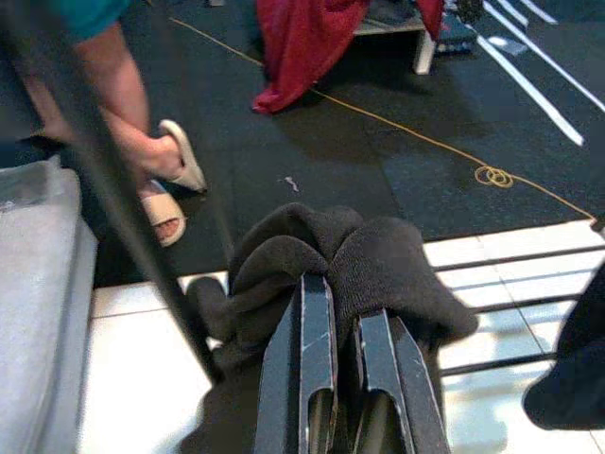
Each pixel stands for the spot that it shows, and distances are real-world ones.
Q: Give an estimate of the distance between pixel [25, 305] and pixel [378, 185]. Roughly is fine.
A: 0.86 meters
Q: Give an estimate of the distance between pixel [100, 353] and pixel [577, 433]. Roughly is fine.
A: 0.97 meters
Q: Give an estimate of the distance between pixel [249, 279] and pixel [392, 143]. Roughly is fine.
A: 1.16 meters
Q: Need depth of pixel [392, 143] from the camera. Roughly is fine.
A: 1.21 meters
Q: Estimate how far from the lens pixel [275, 255] is. Roughly is fine.
A: 0.11 meters
